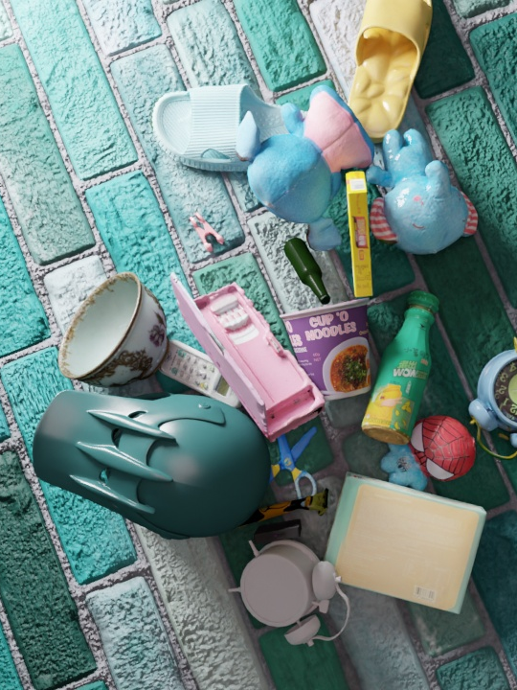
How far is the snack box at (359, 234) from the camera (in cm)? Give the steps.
Endpoints: (356, 171), (363, 297)
True size ≈ 16.9 cm
Size in pixels = √((363 - 356)² + (297 - 171)²) = 126 px
Focal length ≈ 880 px
Distance = focal length × true size / size in pixels = 880 × 16.9 / 126 = 118.0 cm
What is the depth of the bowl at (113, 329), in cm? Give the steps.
Endpoints: (117, 273), (116, 386)
True size ≈ 15.0 cm
Size in pixels = √((117 - 116)² + (386 - 273)²) = 113 px
Distance = focal length × true size / size in pixels = 880 × 15.0 / 113 = 116.8 cm
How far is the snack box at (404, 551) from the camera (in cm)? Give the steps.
Endpoints: (332, 523), (474, 562)
True size ≈ 19.6 cm
Size in pixels = √((474 - 332)² + (562 - 523)²) = 147 px
Distance = focal length × true size / size in pixels = 880 × 19.6 / 147 = 117.3 cm
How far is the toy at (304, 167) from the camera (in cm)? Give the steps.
Endpoints: (318, 85), (317, 250)
True size ≈ 22.4 cm
Size in pixels = √((318 - 317)² + (250 - 85)²) = 165 px
Distance = focal length × true size / size in pixels = 880 × 22.4 / 165 = 119.5 cm
